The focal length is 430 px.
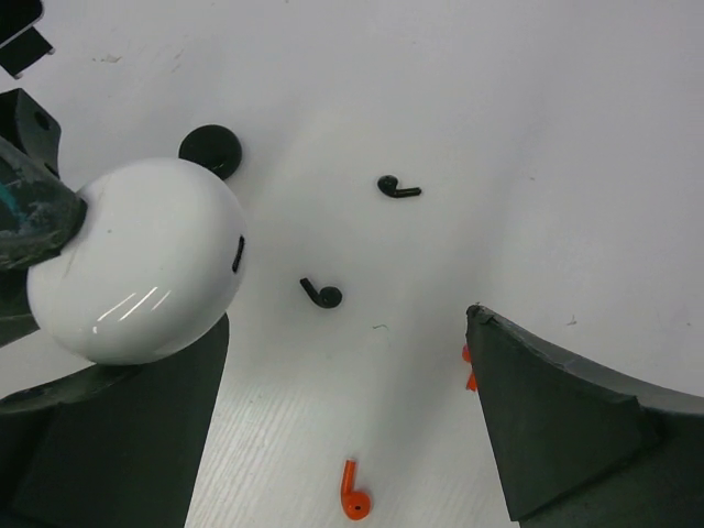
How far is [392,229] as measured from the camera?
311 millimetres

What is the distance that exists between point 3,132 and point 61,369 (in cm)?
20.7

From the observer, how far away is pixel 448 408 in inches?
10.50

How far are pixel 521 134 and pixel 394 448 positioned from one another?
24.4 centimetres

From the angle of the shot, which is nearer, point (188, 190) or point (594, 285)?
point (188, 190)

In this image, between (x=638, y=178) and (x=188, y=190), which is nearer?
(x=188, y=190)

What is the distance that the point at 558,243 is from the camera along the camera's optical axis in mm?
295

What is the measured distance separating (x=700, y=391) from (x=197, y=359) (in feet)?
0.96

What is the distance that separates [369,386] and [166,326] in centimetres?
20.7

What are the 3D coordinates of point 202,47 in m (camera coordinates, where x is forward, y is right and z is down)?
(0.388, -0.136, -0.198)

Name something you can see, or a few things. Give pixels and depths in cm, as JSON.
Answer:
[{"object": "white case", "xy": [138, 259], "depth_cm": 8.4}, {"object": "round black case", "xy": [209, 151], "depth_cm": 32.9}, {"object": "red earbud", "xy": [353, 497], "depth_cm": 24.9}]

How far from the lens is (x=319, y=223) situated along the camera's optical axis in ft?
1.04

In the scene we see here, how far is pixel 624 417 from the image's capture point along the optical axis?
0.07 metres

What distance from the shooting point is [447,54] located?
1.175 ft

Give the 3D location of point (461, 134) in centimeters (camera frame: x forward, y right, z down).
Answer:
(33.1, 8.5, -10.1)

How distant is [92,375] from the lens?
0.286 feet

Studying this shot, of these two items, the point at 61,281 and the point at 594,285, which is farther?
the point at 594,285

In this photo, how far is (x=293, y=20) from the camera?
38.8 cm
